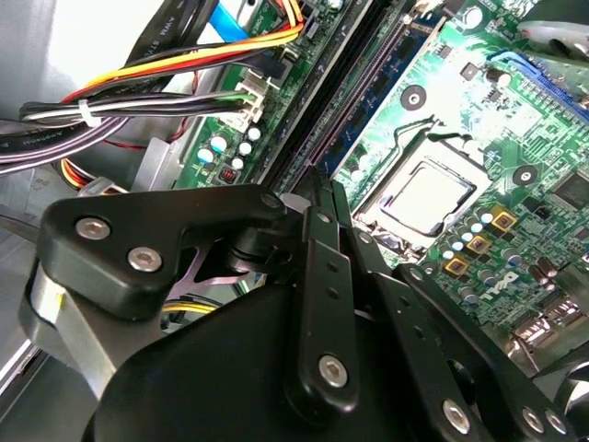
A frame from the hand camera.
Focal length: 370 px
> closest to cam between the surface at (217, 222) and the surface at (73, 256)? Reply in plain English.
The surface at (73, 256) is closer.
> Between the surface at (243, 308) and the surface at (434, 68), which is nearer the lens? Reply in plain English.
The surface at (243, 308) is the nearer one.
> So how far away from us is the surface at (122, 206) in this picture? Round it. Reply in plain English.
Approximately 8 cm.
